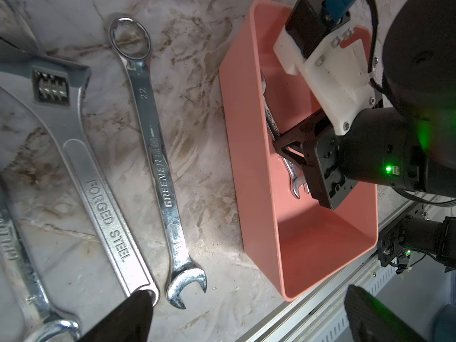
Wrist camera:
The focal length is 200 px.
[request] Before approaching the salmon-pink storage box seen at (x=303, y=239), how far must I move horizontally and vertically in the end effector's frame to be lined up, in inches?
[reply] Move the gripper 3.0in to the right and 4.1in down.
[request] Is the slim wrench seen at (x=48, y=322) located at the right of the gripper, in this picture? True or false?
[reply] False.
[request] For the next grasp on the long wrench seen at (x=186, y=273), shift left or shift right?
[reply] Left!
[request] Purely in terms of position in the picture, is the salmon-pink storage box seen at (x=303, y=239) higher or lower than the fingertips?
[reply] The salmon-pink storage box seen at (x=303, y=239) is higher in the picture.
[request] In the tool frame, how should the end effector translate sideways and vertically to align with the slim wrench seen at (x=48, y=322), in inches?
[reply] The in-plane displacement from the gripper axis to the slim wrench seen at (x=48, y=322) amounts to 6.4in to the left and 3.2in down.
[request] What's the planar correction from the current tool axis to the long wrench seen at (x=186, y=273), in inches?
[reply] The in-plane displacement from the gripper axis to the long wrench seen at (x=186, y=273) amounts to 2.6in to the left and 3.5in down.
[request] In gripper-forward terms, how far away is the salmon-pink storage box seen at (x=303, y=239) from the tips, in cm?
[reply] 15.3cm ahead.
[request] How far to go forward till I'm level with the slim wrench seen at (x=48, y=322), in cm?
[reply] 3.6cm forward.
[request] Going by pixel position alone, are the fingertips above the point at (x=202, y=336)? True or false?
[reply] True.
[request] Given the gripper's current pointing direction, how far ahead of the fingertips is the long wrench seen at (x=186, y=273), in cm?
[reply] About 8.8cm along the axis.
